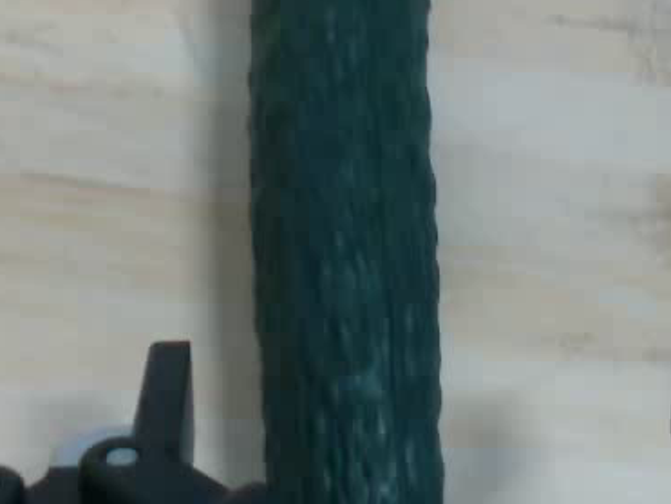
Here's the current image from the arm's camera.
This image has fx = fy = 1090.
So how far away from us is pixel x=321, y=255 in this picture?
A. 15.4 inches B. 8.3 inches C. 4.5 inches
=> B
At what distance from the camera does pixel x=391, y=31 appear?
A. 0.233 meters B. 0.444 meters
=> A
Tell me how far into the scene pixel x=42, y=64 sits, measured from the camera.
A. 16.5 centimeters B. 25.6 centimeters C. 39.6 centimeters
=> B
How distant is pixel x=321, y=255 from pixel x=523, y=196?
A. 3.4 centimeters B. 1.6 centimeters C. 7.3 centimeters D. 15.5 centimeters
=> C
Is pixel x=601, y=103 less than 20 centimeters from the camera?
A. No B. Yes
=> A
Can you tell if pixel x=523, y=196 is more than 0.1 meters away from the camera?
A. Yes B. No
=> A
